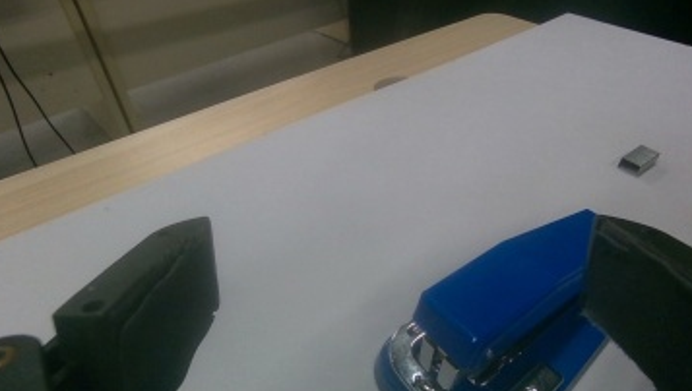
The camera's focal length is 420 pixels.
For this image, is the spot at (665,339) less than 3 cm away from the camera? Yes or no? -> No
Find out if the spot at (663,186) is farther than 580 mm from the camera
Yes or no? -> No
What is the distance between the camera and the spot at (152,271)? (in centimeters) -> 6.9 cm
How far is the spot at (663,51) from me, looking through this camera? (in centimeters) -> 39.6 cm
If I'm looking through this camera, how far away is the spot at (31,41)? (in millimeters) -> 1077 mm
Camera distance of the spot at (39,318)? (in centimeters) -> 19.1 cm
